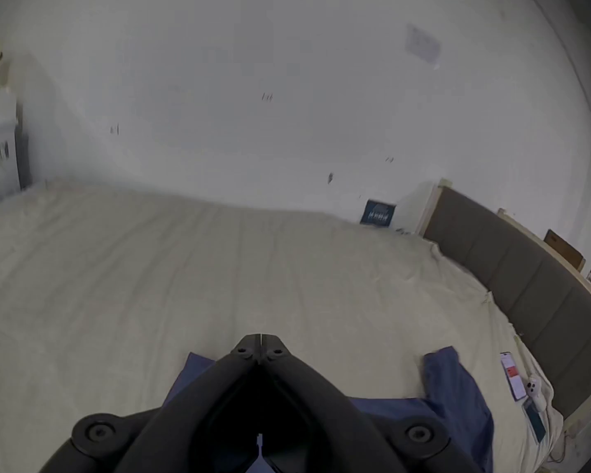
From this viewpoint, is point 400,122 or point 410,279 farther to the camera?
point 400,122

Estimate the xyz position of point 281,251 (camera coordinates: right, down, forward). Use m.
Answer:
(-0.040, 0.041, 0.658)

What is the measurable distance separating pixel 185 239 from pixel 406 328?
604mm

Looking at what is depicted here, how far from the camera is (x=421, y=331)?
19.63 inches

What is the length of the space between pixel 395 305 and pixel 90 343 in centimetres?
66.6

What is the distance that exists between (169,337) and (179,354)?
37mm

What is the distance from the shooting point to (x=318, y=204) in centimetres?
105.8

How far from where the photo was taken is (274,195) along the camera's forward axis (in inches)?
39.30

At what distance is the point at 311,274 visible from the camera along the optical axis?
59.5 centimetres

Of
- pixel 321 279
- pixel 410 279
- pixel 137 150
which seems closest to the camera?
pixel 321 279

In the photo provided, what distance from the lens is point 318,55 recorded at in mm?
742

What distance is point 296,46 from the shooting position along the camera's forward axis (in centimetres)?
71.0

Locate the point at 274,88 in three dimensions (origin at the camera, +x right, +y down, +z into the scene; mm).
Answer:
(-64, -570, 781)

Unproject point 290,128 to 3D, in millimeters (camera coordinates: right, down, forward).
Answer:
(-9, -430, 873)

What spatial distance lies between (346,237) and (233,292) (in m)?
0.52

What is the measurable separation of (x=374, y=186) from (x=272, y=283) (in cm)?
77.5

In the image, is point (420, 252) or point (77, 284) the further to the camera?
point (420, 252)

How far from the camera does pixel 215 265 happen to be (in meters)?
0.52

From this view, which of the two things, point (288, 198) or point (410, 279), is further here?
point (288, 198)

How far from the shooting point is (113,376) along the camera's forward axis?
0.22 m

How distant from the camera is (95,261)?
15.20 inches

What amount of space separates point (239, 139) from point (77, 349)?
2.811 feet

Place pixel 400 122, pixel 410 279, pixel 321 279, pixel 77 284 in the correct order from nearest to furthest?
pixel 77 284 < pixel 321 279 < pixel 410 279 < pixel 400 122
